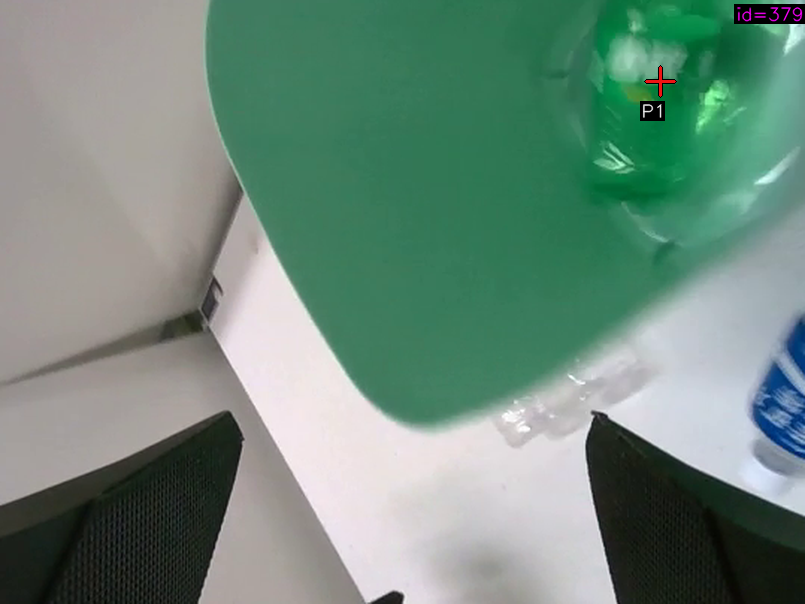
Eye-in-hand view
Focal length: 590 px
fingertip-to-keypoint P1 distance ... 28 centimeters
